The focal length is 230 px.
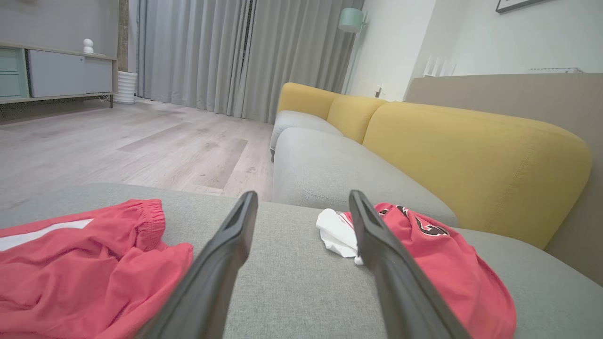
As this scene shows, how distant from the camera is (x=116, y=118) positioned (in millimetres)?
2001

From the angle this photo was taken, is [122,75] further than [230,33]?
No

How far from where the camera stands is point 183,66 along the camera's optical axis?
3198 mm

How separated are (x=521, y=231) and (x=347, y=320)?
80.0 centimetres

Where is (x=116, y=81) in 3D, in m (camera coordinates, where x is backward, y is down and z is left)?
(-2.298, -1.020, 1.908)

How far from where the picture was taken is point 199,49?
123.83 inches

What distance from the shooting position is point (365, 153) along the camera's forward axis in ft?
4.023

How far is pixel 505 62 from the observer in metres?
1.304

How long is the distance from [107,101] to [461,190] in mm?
3369

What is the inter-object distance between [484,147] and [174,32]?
3.794 meters

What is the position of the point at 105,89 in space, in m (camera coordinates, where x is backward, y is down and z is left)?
(-2.162, -0.889, 1.912)

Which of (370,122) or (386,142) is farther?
(370,122)

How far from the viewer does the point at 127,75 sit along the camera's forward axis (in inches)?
98.05

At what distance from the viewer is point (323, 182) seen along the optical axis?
0.678 meters

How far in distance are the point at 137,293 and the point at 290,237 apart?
0.196 m

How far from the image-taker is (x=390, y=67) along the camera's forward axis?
213.6 cm

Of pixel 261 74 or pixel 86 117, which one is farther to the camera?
pixel 261 74

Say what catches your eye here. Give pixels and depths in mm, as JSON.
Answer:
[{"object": "yellow backrest", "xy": [471, 160], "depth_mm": 781}]
